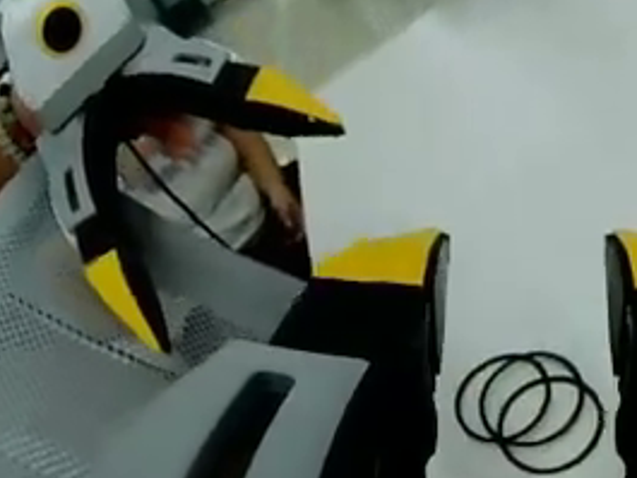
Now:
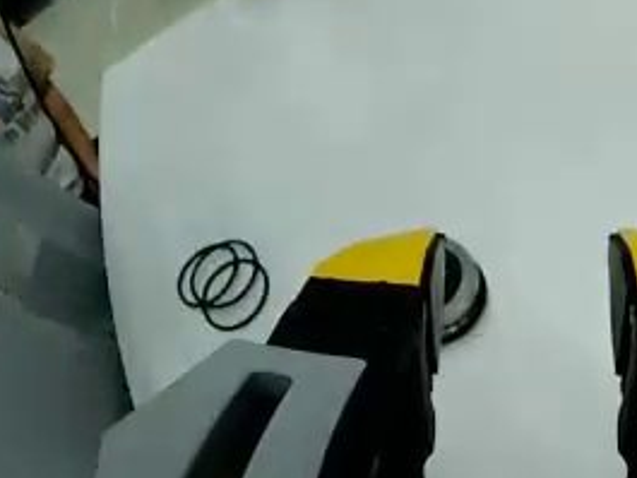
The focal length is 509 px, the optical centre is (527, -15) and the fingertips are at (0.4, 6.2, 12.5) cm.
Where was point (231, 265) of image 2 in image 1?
[540, 385]
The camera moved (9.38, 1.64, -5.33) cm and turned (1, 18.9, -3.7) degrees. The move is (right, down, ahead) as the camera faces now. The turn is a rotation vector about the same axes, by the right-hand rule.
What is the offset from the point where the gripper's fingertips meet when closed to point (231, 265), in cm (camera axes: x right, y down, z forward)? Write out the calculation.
Match in image 1: (540, 385)
Lens distortion: large, but it has little effect on this depth
Without the rotation = (540, 385) rotated by (-1, -18.9, 3.7) degrees = (337, 418)
Shift in y = 418 - 265 = 153 px
Pixels from centre = 418 - (-15) = 433 px
Depth = (focal length * move down - pixels from centre * move ahead) / shift = (509 * 1.64 - 433 * (-5.33)) / 153 = (834.76 - (-2307.89)) / 153 = 3142.65 / 153 = 20.5 cm
Right of the camera: about -15.6 cm
Down from the camera: about 14.8 cm
From the fingertips = (right, down, depth) - fingertips = (-15.6, 14.8, 20.5) - (0.4, 6.2, 12.5) = (-16.0, 8.6, 8.0) cm
Would closing now pinch that exact spot? no
